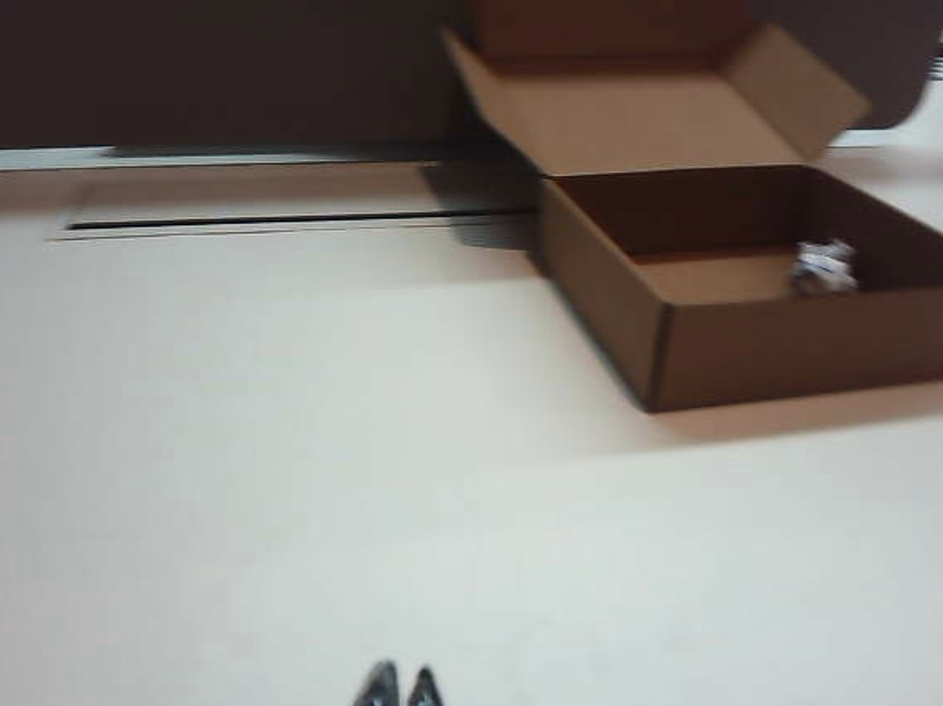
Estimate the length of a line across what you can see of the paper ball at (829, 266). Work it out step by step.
Real span ≈ 3.6 cm
Edge pixels: (794, 268), (852, 265)
Span in pixels = √((852 - 794)² + (268 - 265)²) = 58 px
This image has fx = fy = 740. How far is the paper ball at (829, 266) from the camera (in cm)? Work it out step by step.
Distance = focal length · real span / span in pixels = 740 · 3.6 / 58 = 45.9 cm
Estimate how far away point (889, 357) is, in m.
0.40
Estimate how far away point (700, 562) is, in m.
0.30
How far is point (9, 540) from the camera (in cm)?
30.3
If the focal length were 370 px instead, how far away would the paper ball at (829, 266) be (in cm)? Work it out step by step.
Distance = focal length · real span / span in pixels = 370 · 3.6 / 58 = 23.0 cm
